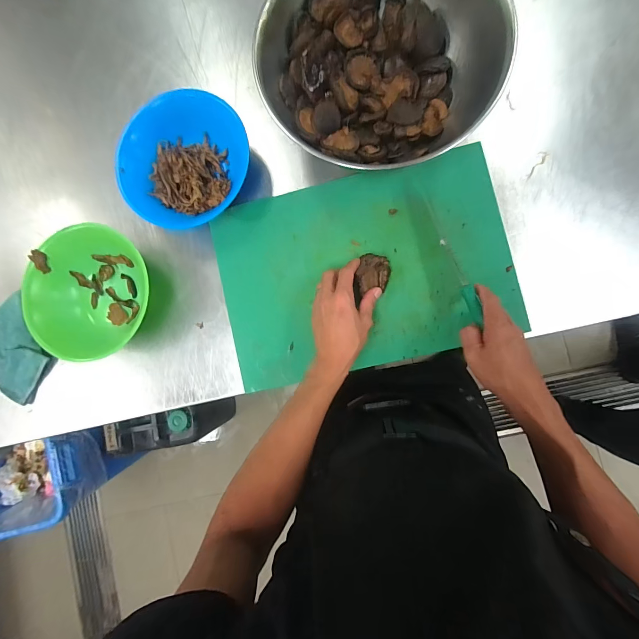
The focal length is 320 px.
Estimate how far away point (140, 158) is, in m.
0.496
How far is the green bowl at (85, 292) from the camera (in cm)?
54.8
